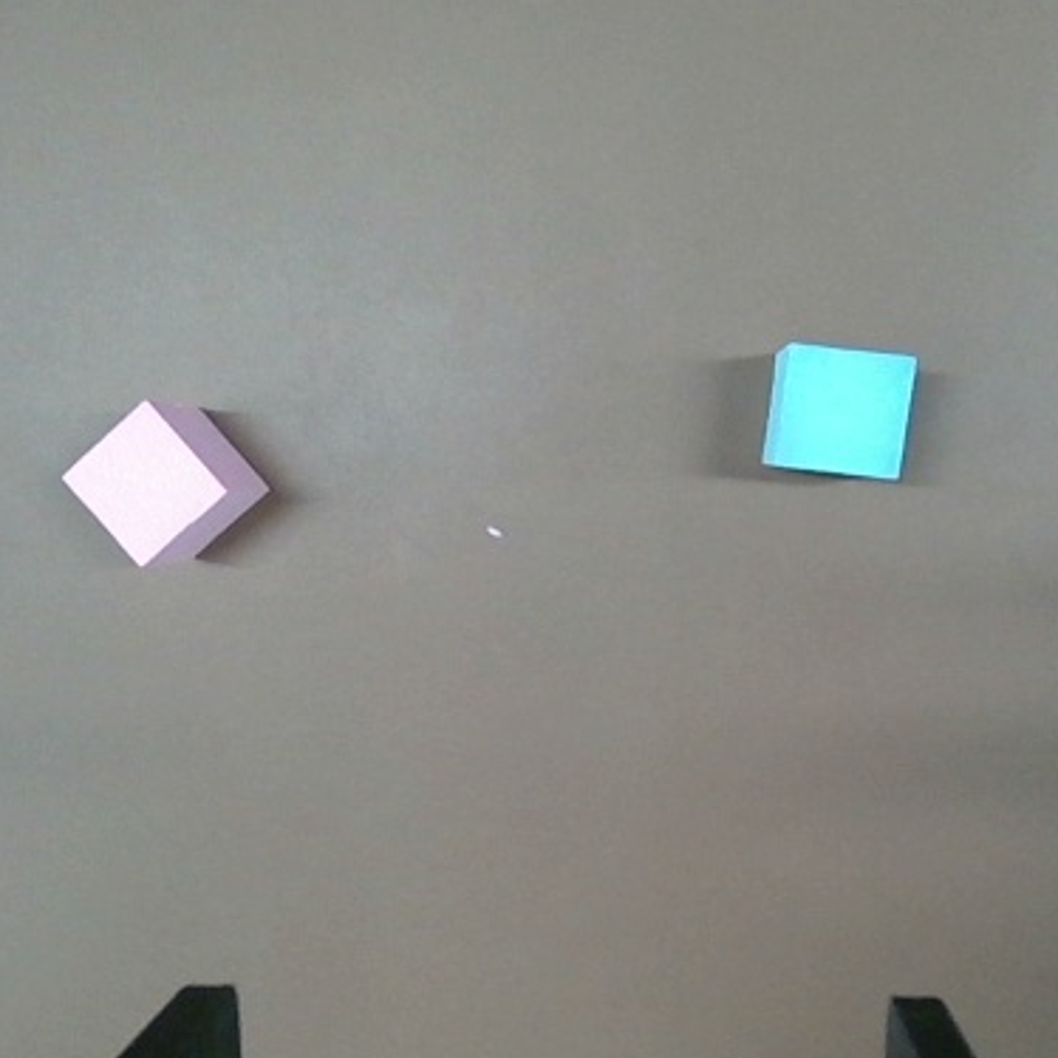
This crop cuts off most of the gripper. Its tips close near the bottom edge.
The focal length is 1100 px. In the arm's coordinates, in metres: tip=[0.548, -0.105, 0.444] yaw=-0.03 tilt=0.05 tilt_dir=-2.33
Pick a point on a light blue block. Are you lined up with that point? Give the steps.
Light blue block: at (841, 400)
Going straight down, the gripper lands at: (645, 646)
Gap right in the image ≈ 0.098 m
Gap up in the image ≈ 0.127 m
Image right, in the arm's axes = (cos(yaw), sin(yaw)) = (cos(-0.03), sin(-0.03)) = (1.000, -0.030)
Image up, in the arm's axes = (-sin(yaw), cos(yaw)) = (0.030, 1.000)
Move = gap right * image right + gap up * image up = 0.098 * (1.000, -0.030) + 0.127 * (0.030, 1.000) = (0.102, 0.124) m
Target = tip + move = (0.548, -0.105) + (0.102, 0.124) = (0.650, 0.019) m
Distance to move = sqrt(0.102^2 + 0.124^2) = 0.161 m
Lined up (within 0.02 m)? 0.161 >= 0.02, so no
